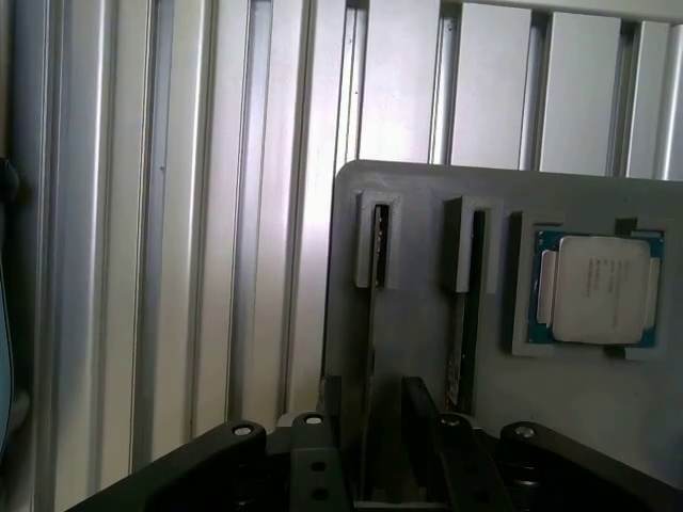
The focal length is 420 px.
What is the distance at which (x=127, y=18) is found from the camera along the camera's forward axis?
0.17m

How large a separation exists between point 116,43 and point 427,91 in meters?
0.13

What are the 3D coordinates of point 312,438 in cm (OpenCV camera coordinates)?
(-0.7, 4.1, 9.7)

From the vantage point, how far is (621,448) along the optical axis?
0.598 feet

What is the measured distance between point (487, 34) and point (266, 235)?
0.13 m

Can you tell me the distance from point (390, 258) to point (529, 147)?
0.09 meters

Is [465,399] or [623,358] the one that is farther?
[623,358]

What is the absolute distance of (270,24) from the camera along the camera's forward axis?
178 mm

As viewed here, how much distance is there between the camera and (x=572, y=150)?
0.597 feet

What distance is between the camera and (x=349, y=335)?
0.579 ft

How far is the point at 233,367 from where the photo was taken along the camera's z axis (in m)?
0.18

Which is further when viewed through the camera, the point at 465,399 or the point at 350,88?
the point at 350,88

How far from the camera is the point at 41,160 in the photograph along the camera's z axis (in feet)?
0.57

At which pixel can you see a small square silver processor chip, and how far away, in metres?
(598, 288), 0.164 metres

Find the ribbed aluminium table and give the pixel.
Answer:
(215,234)

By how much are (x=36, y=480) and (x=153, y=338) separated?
79mm

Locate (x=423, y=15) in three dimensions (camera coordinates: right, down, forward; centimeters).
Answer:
(3.5, -10.5, 17.8)

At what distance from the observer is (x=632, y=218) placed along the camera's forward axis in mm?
177

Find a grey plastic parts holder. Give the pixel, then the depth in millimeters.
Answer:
(415, 320), 175 millimeters
